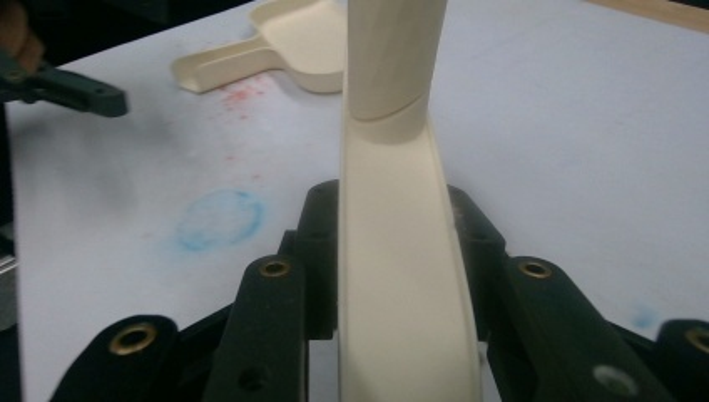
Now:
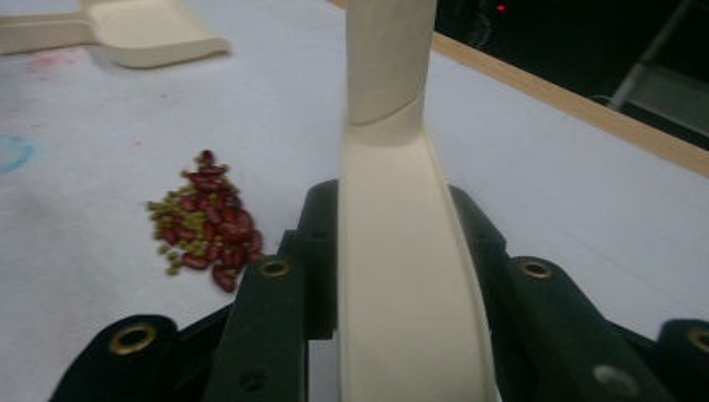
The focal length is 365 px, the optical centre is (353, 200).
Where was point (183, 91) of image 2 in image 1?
hidden
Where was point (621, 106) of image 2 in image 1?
out of view
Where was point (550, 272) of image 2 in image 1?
on the gripper
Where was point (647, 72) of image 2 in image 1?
out of view
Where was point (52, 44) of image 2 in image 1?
[240, 75]
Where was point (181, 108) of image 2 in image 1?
hidden
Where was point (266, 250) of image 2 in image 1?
hidden
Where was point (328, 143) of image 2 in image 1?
[595, 179]
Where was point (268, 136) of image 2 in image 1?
[513, 174]
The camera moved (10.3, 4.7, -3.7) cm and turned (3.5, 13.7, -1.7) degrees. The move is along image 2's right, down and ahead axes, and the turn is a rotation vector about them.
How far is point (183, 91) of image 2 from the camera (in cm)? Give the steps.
Same point in image 1: hidden, so can't triangulate
Estimated depth ≈ 29.7 cm
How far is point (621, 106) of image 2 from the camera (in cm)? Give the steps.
Same point in image 1: out of view, so can't triangulate
Estimated depth ≈ 135.7 cm
